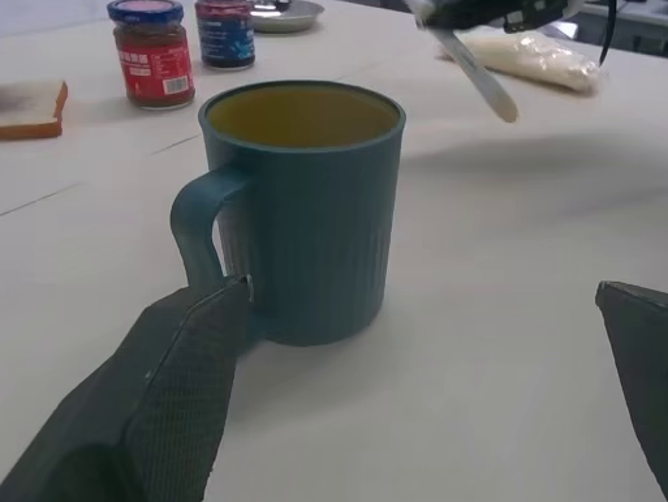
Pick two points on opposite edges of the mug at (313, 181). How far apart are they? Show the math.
True size ≈ 11.8 cm
Endpoints: (296, 82), (341, 340)
Size in the image = sqrt((341 - 296)^2 + (340 - 82)^2) = 262 px
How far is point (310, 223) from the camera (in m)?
0.191
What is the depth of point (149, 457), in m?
0.061
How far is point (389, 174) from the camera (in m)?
0.202
